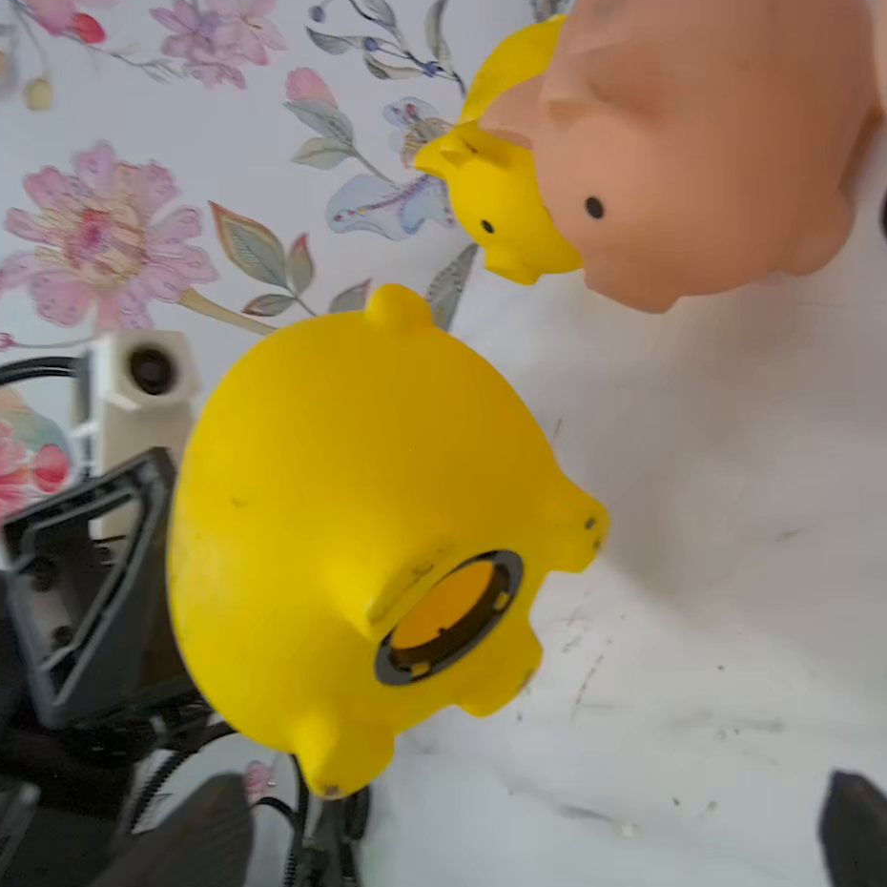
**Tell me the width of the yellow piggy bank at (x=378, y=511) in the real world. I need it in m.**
0.091

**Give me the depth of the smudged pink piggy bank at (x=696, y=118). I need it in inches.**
6.5

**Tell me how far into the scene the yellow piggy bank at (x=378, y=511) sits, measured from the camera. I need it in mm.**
128

